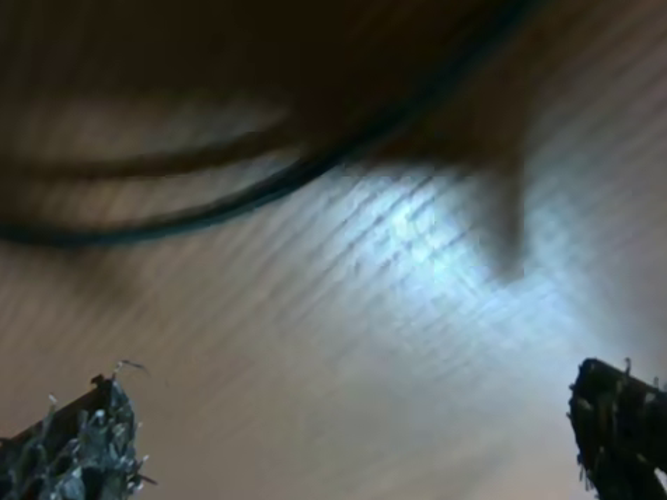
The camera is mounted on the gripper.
### What is the depth value of the point at (x=299, y=395)? Use a full sentence.
From where the picture was taken, the point at (x=299, y=395) is about 131 millimetres away.

### From the point at (x=510, y=276), how far is the point at (x=489, y=468)? Use a full sentence.
A straight line from the point at (x=510, y=276) to the point at (x=489, y=468) would be 80 millimetres long.

### Camera distance of the point at (x=380, y=283)? Use a full sentence.
Along the camera's viewing axis, the point at (x=380, y=283) is 109 millimetres out.

### What's the depth to the point at (x=287, y=174)? Tell me briefly.
The depth of the point at (x=287, y=174) is 93 millimetres.

